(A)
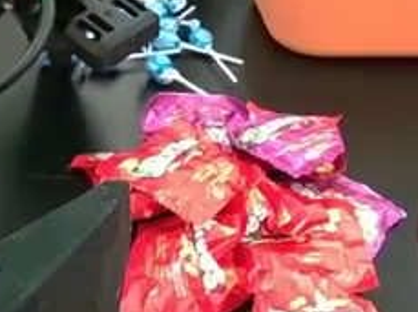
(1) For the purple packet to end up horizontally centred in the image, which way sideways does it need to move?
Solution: left
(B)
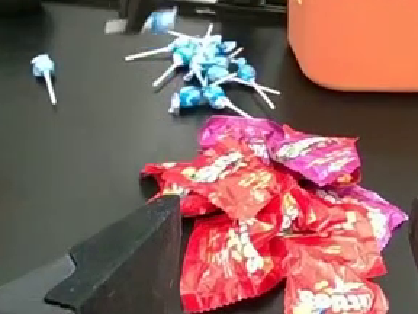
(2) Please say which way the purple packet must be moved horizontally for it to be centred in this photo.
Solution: left
